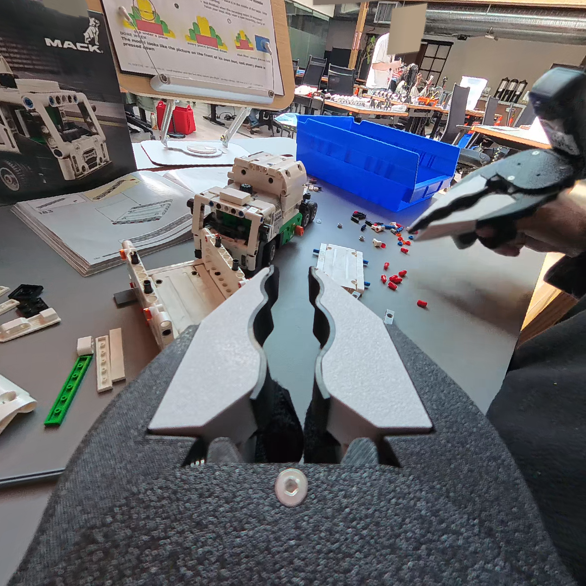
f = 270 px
Prompt: Which has the lower depth value, the truck model near (252,211) or the spot at pixel (282,283)? Reply in plain English.
Response: Looking at the truck model near (252,211) and the spot at pixel (282,283), what sits nearer the lens is the truck model near (252,211).

Prompt: Estimate the distance between the camera and the bench near (444,343). Round it. Reply in plain English.
Response: The depth at the bench near (444,343) is 10 in.

Prompt: Let me check the distance from the spot at pixel (429,362) to the bench near (444,343). Round it. Reply in plain English.
Response: The spot at pixel (429,362) and the bench near (444,343) are 8 in apart.

Prompt: Work out which of the spot at pixel (429,362) and the spot at pixel (183,129) is closer to the camera. Reply in plain English.
Response: Between the spot at pixel (429,362) and the spot at pixel (183,129), the one closer to the camera is the spot at pixel (429,362).

Prompt: Quick one: the spot at pixel (489,176) or the spot at pixel (45,504), which is farther out from the camera? Reply in plain English.
Response: Given the spot at pixel (45,504) and the spot at pixel (489,176), the farther one from the lens is the spot at pixel (489,176).

Prompt: Is the spot at pixel (321,144) less than 10 in from the camera? (Y/N)
Response: N

